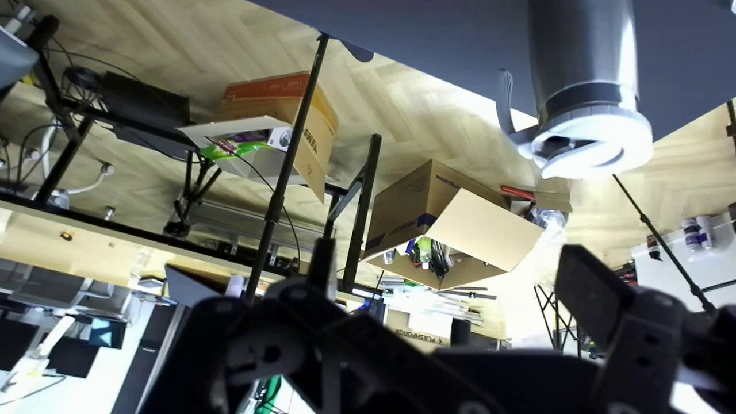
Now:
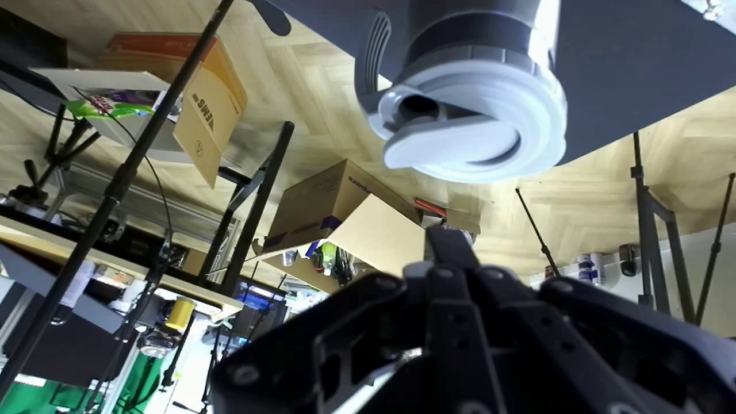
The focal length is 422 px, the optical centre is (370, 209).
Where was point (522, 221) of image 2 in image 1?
[615, 192]
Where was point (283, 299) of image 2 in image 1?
[380, 297]
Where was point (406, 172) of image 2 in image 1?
[490, 162]
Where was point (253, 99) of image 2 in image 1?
[343, 119]
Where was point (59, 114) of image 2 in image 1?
[188, 159]
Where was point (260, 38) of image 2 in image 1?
[347, 67]
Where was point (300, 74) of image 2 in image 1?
[384, 91]
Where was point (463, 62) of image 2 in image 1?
[586, 117]
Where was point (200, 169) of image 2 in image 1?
[312, 188]
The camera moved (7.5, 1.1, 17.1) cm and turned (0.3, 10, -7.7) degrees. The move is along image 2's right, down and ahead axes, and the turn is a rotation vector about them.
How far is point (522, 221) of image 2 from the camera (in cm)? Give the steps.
Same point in image 1: (615, 192)
Lens distortion: small
Without the rotation = (615, 192) rotated by (-0.3, -10, 7.7) degrees = (525, 221)
Shift in x = 525 − 522 = 3 px, too small to triangulate
Estimated depth ≈ 211.6 cm
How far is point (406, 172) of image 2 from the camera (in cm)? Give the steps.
Same point in image 1: (490, 162)
Lens distortion: small
Without the rotation = (490, 162) rotated by (-0.3, -10, 7.7) degrees = (418, 177)
Shift in x = 418 − 406 = 12 px
Pixels from centre = 418 − 370 = 48 px
Depth = (focal length × move right − pixels from centre × move ahead) / shift = (422 × 7.5 − 48 × 17.1) / 12 = (3165 − 820.8) / 12 = 2344.2 / 12 = 195.3 cm
